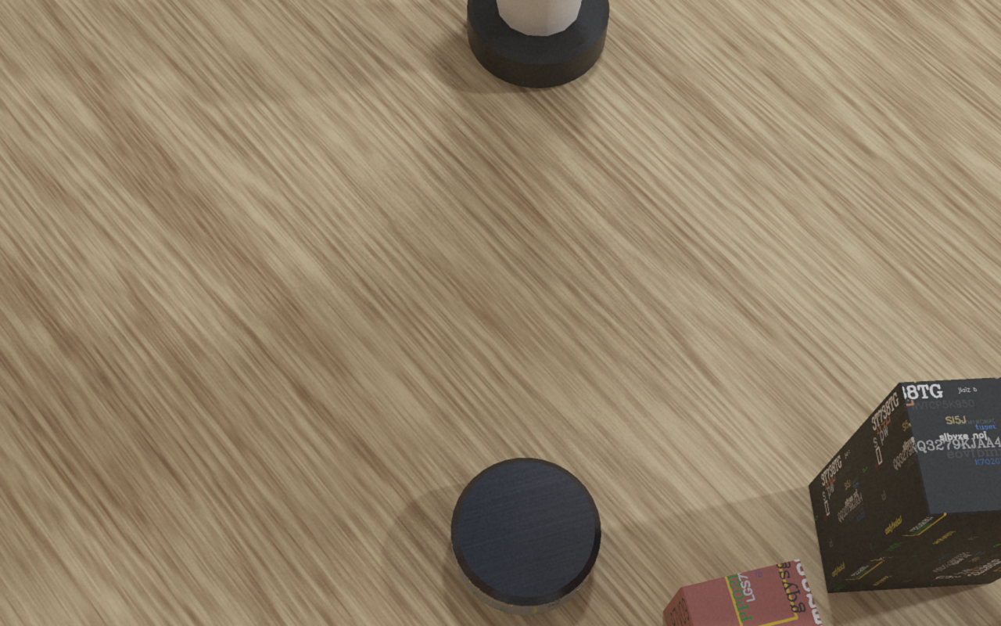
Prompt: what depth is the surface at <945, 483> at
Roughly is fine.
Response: 21 inches

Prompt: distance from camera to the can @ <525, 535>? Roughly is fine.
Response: 26 inches

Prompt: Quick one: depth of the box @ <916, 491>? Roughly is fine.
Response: 21 inches

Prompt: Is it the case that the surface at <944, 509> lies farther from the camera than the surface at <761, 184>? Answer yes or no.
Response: no

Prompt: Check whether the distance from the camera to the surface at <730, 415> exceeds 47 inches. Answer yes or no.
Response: no

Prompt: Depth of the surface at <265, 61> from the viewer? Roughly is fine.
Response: 33 inches

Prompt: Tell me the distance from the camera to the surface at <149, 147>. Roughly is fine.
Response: 31 inches

